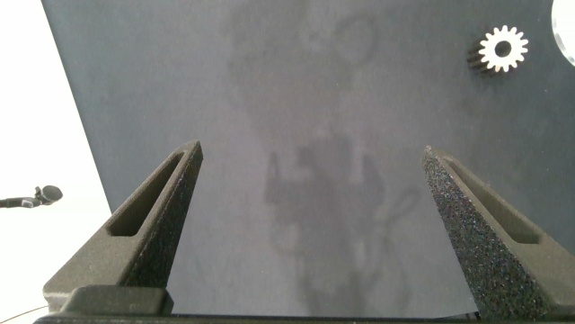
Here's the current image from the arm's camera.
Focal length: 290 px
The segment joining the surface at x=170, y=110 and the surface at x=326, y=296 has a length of 289 mm.
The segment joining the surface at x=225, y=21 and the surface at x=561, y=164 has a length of 391 mm.
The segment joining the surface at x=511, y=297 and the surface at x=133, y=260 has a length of 94 mm.
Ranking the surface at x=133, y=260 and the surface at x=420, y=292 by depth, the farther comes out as the surface at x=420, y=292.
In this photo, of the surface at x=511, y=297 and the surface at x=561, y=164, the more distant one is the surface at x=561, y=164.
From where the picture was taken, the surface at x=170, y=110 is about 343 mm away.
